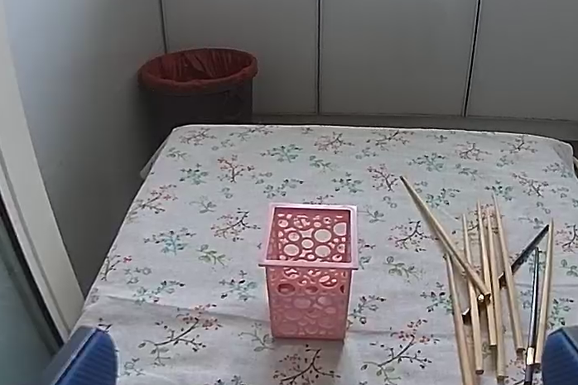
What size is the pink basket along its longest edge?
0.118 m.
How wide is the pink basket from the gripper's point of view?
0.068 m.
Find the distance between the pink basket and the camera.
0.385 m.
